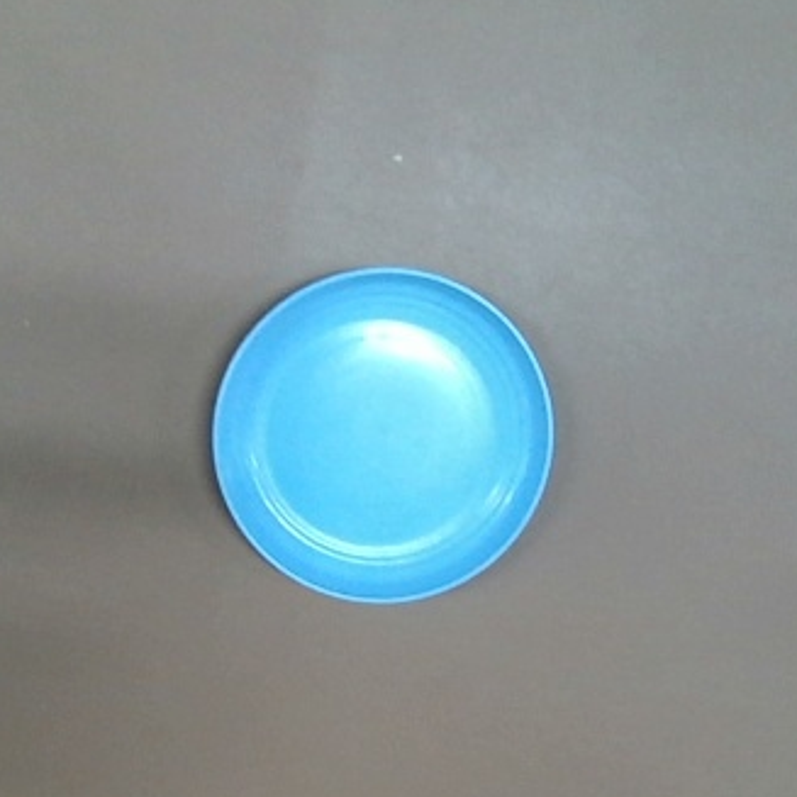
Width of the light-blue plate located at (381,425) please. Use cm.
19.7 cm

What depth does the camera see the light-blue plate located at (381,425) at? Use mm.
558 mm

